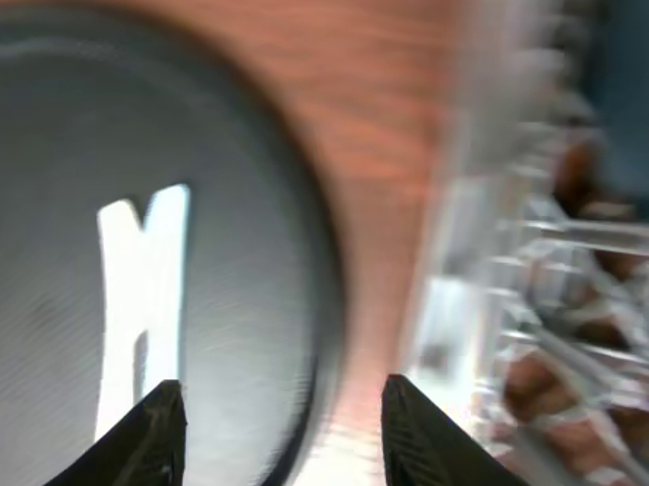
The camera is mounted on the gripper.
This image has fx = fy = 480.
Q: In terms of depth, which comes first from the camera: pixel (570, 345) or pixel (408, 333)? Tell me briefly.
A: Should be pixel (570, 345).
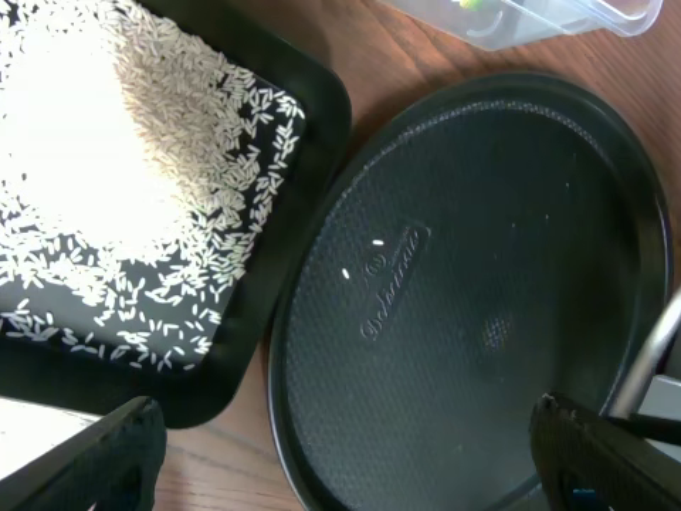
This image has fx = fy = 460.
Q: In terms of depth, which comes first from the camera: pixel (493, 266) or pixel (399, 57)? Tell me briefly.
A: Should be pixel (399, 57).
